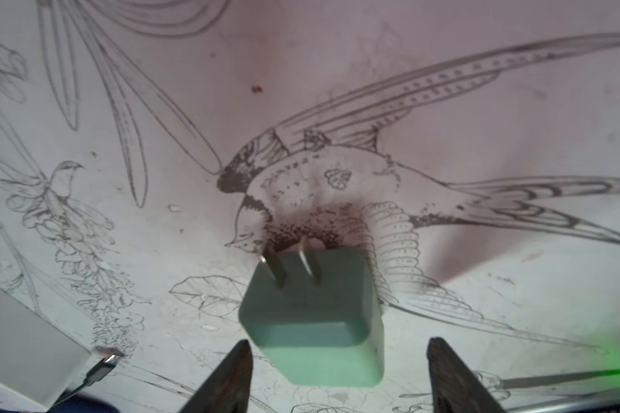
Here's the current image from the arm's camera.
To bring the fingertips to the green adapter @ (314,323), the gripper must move 0.3 inches to the left, 0.8 inches up and 0.2 inches back.
